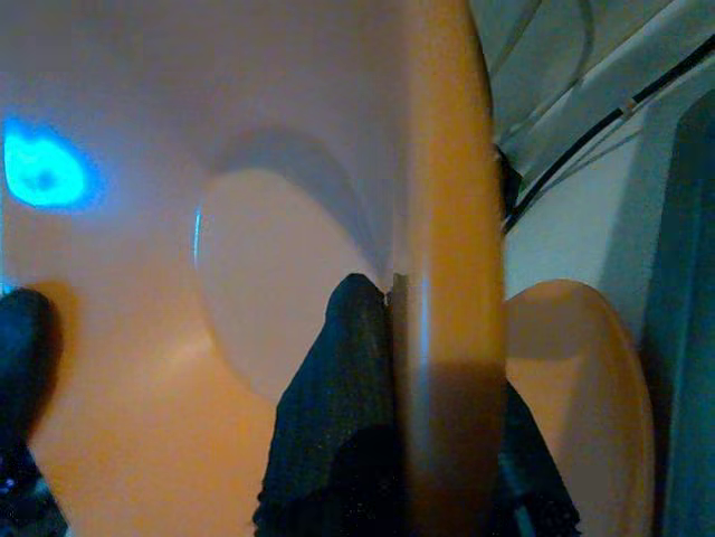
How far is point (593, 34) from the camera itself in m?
0.319

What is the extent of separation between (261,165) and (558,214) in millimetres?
248

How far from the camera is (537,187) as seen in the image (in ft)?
1.193

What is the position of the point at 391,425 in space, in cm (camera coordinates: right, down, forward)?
(0.5, 2.2, 6.0)

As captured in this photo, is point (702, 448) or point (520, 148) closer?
point (702, 448)

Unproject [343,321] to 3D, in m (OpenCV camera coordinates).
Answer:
(-0.002, 0.010, 0.072)

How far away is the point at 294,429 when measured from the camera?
0.061 meters

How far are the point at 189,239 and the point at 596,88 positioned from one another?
0.318 m

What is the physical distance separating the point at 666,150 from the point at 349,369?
27.4cm

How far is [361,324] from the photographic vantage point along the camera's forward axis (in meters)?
0.071

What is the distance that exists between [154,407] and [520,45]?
347mm

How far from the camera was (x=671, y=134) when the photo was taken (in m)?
0.260

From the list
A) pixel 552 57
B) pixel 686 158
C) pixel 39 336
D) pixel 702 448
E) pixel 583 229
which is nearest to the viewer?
pixel 702 448

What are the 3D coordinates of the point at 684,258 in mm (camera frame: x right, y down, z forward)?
(143, -1, 192)

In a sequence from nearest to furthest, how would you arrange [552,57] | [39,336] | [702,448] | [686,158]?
[702,448] → [39,336] → [686,158] → [552,57]

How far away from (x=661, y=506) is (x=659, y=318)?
79mm

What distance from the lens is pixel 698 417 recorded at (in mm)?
145

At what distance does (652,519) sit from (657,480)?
1.4 cm

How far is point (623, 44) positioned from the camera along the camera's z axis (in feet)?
1.019

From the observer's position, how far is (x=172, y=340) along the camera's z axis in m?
0.186

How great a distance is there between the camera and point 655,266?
205mm

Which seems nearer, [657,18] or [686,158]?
[686,158]

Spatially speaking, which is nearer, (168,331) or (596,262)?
(168,331)
